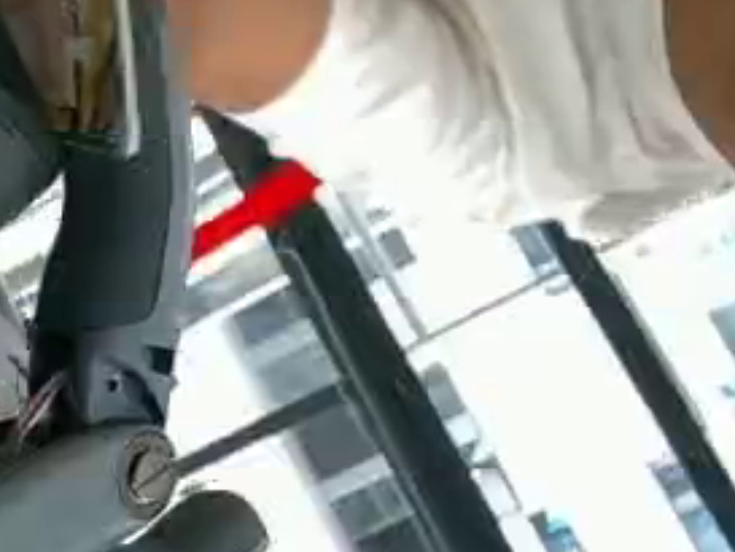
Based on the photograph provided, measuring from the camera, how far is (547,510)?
3.30 m

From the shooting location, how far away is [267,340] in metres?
3.48

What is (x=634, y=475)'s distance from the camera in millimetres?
3259

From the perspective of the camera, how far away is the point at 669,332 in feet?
10.81

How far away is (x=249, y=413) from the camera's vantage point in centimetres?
350.0

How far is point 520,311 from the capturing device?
3342mm

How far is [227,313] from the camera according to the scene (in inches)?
137.87

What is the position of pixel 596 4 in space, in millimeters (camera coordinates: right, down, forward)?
(118, -148, 675)

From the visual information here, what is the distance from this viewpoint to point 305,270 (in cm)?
338.7

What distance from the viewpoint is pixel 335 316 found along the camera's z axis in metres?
3.37
